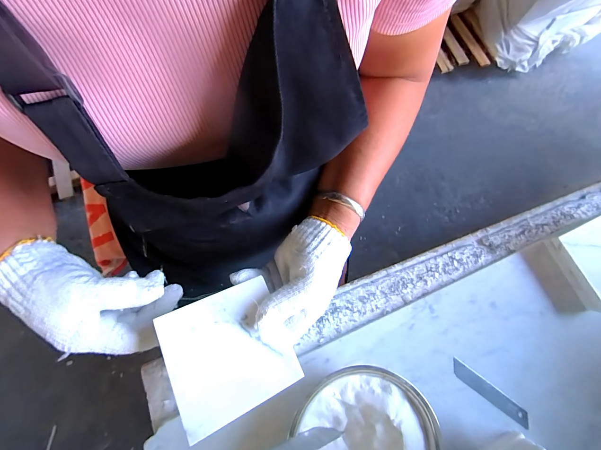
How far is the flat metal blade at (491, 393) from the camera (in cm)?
31.3
